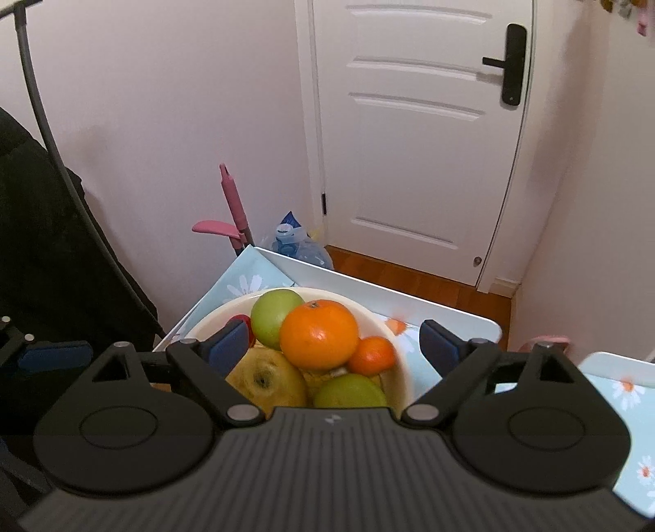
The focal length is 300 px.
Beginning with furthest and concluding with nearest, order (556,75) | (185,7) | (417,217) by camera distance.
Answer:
1. (417,217)
2. (556,75)
3. (185,7)

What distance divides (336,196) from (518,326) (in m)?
0.957

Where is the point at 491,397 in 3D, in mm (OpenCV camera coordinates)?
(36, 33, 57)

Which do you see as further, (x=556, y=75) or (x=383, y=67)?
(x=383, y=67)

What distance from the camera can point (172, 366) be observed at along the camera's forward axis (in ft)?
0.253

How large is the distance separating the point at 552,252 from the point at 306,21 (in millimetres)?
1198

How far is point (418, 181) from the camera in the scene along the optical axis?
1130 millimetres

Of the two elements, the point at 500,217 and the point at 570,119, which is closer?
the point at 570,119

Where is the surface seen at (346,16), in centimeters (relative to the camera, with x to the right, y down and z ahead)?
(5.3, -82.5, 83.8)

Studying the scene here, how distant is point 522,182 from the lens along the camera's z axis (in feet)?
3.019

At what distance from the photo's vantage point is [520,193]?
94.8 centimetres

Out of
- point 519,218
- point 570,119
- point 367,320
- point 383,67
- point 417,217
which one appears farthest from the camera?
point 417,217

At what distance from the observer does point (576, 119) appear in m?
0.684

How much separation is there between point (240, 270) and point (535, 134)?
99.9cm

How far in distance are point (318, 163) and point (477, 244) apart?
0.761 m

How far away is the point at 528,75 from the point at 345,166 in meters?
0.815

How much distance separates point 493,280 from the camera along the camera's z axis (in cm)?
122.8

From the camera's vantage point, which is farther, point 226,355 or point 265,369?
point 265,369

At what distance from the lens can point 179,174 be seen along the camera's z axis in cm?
72.0

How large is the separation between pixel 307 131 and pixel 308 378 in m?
1.159

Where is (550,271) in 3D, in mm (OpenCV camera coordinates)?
(721, 66, 817)

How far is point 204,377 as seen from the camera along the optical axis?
0.069 metres

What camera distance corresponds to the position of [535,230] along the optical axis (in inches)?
39.47
